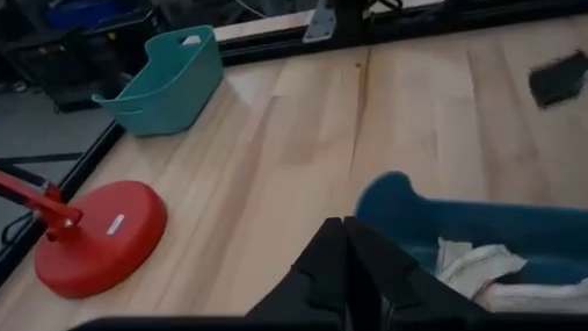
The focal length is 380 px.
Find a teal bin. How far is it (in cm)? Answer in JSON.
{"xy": [157, 107], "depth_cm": 53.0}
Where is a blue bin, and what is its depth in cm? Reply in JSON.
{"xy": [576, 244], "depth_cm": 26.5}
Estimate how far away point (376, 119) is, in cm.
46.5
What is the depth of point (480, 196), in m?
0.345
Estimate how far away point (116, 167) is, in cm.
54.5
